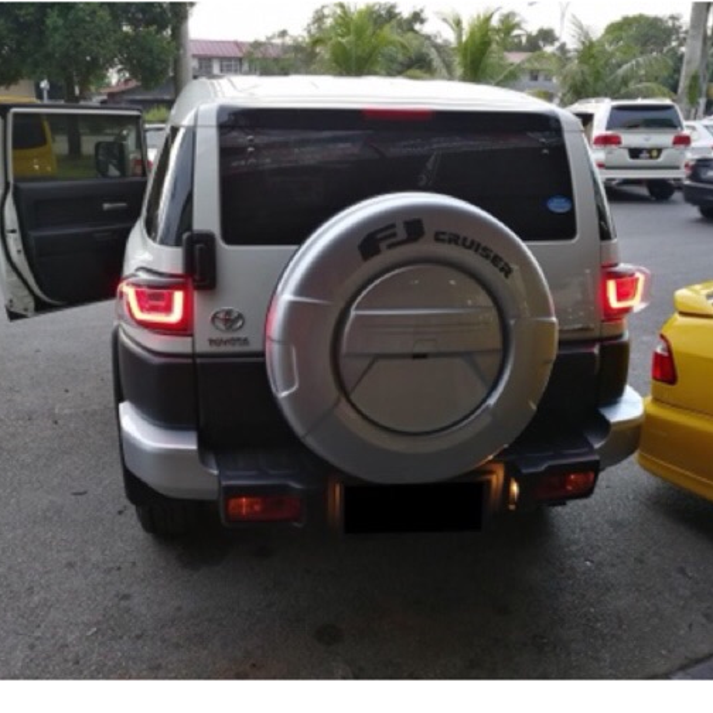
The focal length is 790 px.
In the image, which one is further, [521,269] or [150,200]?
[150,200]

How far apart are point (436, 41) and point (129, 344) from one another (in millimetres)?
18045

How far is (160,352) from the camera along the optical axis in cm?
243

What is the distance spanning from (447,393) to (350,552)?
3.81 feet

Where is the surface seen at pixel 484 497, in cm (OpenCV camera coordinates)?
(40, 44, 250)

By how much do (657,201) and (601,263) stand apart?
12.7 metres

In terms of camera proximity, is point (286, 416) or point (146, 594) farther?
point (146, 594)

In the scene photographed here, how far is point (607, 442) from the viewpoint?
2.72 meters

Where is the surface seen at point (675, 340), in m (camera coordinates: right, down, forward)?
(1.33, -0.07, 3.34)

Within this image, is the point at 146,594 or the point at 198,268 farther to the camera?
the point at 146,594

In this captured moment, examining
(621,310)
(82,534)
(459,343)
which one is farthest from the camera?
(82,534)

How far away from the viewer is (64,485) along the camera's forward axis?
3.69 m

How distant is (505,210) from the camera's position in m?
2.61

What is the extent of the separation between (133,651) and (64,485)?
1.35m

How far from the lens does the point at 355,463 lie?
2.32 m

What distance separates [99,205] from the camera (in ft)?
13.7

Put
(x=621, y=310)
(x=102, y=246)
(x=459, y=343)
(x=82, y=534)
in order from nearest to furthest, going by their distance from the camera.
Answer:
(x=459, y=343)
(x=621, y=310)
(x=82, y=534)
(x=102, y=246)

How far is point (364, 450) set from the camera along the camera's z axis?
2.30m

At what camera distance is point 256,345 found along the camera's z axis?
8.01 feet

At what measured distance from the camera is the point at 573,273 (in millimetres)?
2632

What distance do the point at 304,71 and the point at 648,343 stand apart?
69.7 ft

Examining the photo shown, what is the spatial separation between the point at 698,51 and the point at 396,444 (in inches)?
893

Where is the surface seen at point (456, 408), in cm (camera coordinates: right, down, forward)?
(29, 15, 234)
